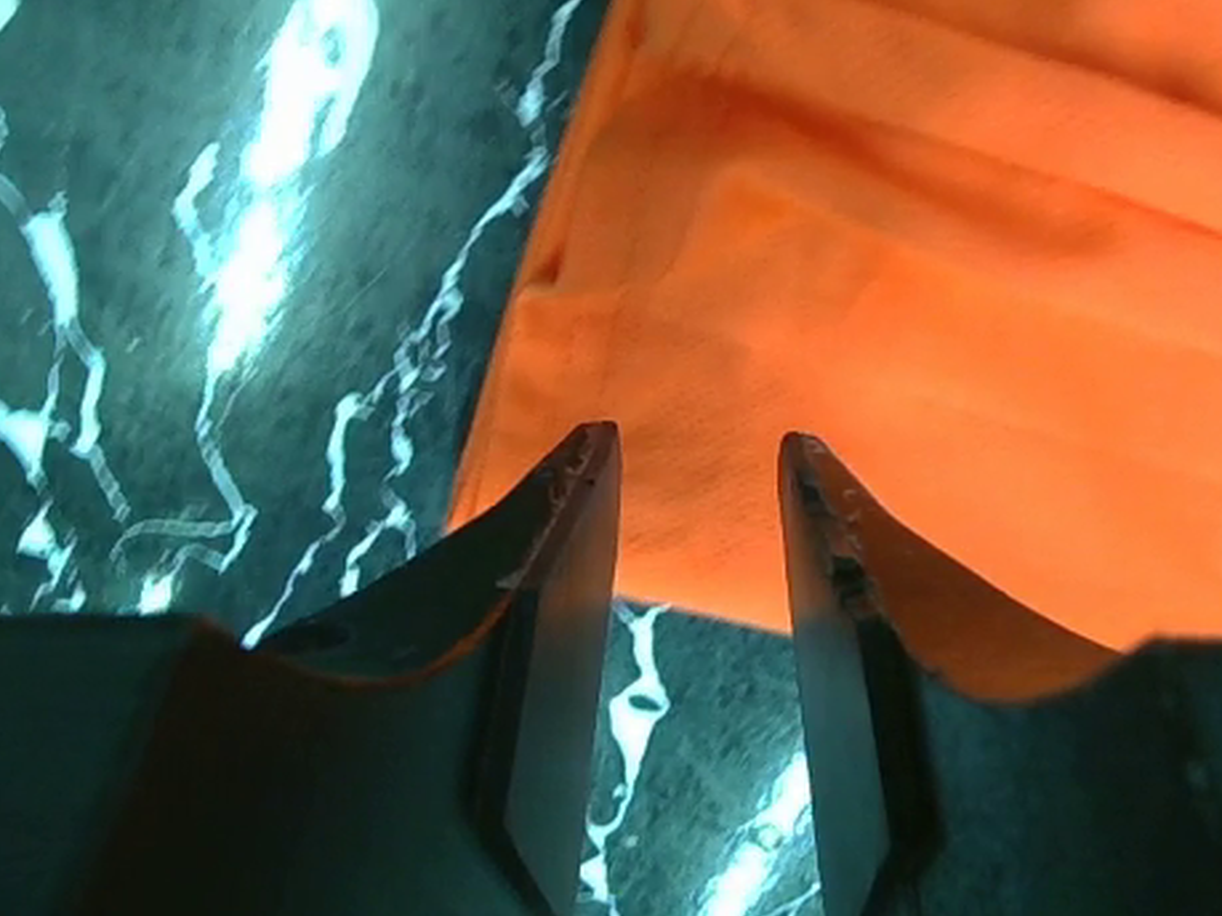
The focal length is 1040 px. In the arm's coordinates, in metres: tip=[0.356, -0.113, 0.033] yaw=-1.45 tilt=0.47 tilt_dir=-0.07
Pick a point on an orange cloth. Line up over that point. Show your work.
Orange cloth: pixel (1066, 134)
Going straight down, the gripper lands at: (690, 406)
Offset right in the picture ≈ 0.052 m
Offset up in the picture ≈ 0.045 m
Picture right, in the arm's axes = (cos(yaw), sin(yaw)) = (cos(-1.45), sin(-1.45)) = (0.121, -0.993)
Picture up, in the arm's axes = (-sin(yaw), cos(yaw)) = (0.993, 0.121)
Move = offset right × picture right + offset up × picture up = 0.052 × (0.121, -0.993) + 0.045 × (0.993, 0.121) = (0.051, -0.046) m
Goal = tip + move = (0.356, -0.113) + (0.051, -0.046) = (0.407, -0.159) m
Length of the move = √(0.051² + (-0.046)²) = 0.069 m
Lined up before the move (within 0.02 m)? 0.069 ≥ 0.02, so no
